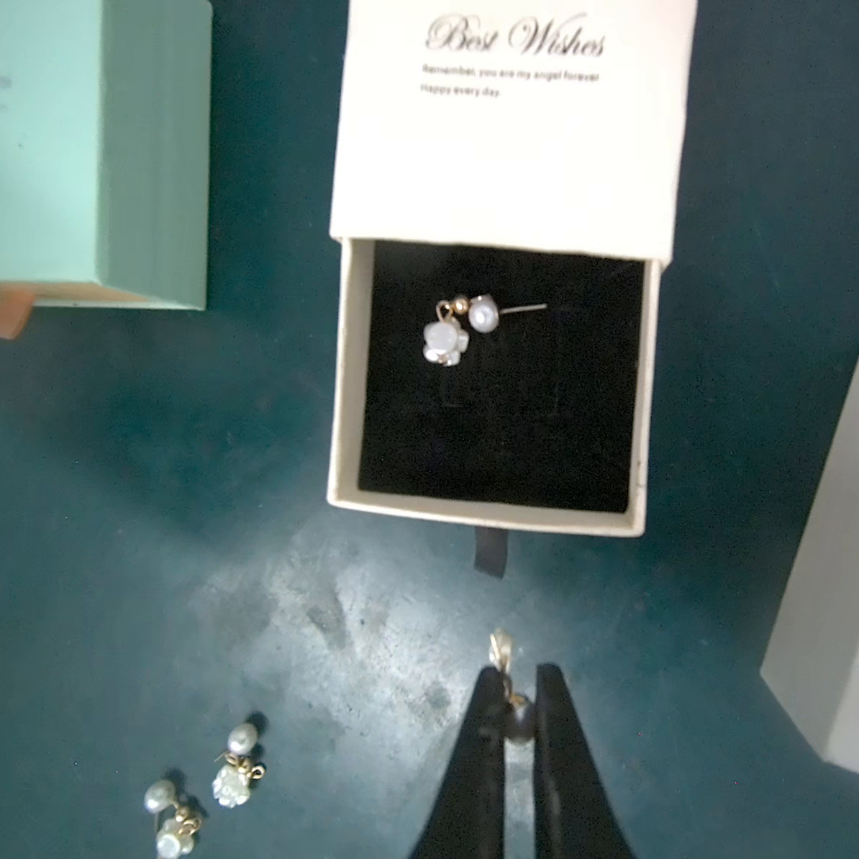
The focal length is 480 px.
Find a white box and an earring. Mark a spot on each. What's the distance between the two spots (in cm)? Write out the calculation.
White box: pixel (513, 115), depth ≈ 11.2 cm
Earring: pixel (234, 778), depth ≈ 15.6 cm
Difference in the image plane ≈ 19.4 cm
Depth difference = 15.6 − 11.2 = 4.4 cm
Total distance = √(difference in the image plane² + depth difference²) = √(19.4² + 4.4²) = 19.9 cm
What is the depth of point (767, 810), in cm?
14.1
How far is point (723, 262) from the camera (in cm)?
14.2
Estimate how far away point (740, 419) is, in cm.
14.2
